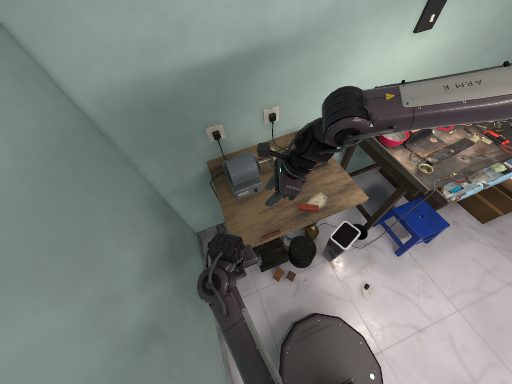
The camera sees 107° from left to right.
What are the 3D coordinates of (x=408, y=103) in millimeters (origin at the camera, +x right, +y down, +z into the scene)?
(207, -120, 260)

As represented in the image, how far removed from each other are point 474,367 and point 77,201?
2.109 meters

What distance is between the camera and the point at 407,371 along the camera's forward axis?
1.132m

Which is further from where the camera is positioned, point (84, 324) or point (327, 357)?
point (327, 357)

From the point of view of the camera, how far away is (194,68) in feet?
2.349

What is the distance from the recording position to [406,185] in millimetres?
1052

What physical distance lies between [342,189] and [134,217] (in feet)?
2.985

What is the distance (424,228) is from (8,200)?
1.867 metres

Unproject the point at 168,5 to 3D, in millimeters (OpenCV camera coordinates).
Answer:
(-260, -554, 569)

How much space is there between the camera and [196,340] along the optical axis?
3.015ft

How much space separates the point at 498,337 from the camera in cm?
117.7

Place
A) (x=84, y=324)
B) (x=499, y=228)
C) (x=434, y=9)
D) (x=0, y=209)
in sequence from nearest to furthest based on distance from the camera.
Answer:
1. (x=0, y=209)
2. (x=84, y=324)
3. (x=434, y=9)
4. (x=499, y=228)

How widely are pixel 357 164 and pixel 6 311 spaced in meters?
2.018

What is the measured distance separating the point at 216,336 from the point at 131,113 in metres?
1.331

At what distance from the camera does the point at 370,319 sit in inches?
50.58

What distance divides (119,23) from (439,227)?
6.330ft

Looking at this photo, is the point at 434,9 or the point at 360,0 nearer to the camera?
the point at 360,0

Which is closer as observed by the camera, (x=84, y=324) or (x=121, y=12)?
(x=84, y=324)

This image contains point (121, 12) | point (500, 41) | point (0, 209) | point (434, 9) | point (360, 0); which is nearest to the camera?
point (0, 209)

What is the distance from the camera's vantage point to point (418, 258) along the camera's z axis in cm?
146.4

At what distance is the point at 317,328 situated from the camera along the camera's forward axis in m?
1.077

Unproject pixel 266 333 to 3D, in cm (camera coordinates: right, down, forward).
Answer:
(7.1, 95.8, 129.5)

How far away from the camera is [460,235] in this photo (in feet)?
5.015
